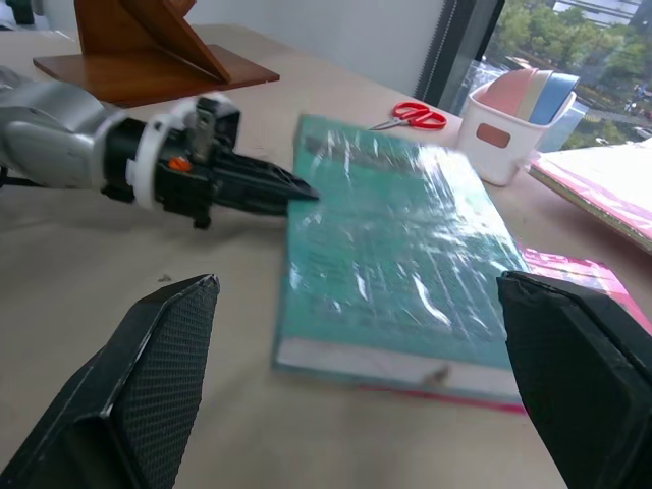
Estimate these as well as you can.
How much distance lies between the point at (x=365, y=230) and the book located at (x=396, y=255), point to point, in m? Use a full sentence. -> The distance of the point at (x=365, y=230) from the book located at (x=396, y=255) is about 0.027 metres.
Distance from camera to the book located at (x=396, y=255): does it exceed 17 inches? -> No
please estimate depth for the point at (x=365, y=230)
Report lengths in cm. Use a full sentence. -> The point at (x=365, y=230) sits 24.7 centimetres from the camera.
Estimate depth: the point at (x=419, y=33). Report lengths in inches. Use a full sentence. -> In this image, the depth of the point at (x=419, y=33) is roughly 32.7 inches.
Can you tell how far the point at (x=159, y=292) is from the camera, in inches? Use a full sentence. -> From the lens, the point at (x=159, y=292) is about 3.3 inches away.
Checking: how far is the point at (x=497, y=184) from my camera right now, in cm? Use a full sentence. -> The range from the camera to the point at (x=497, y=184) is 48.5 centimetres.
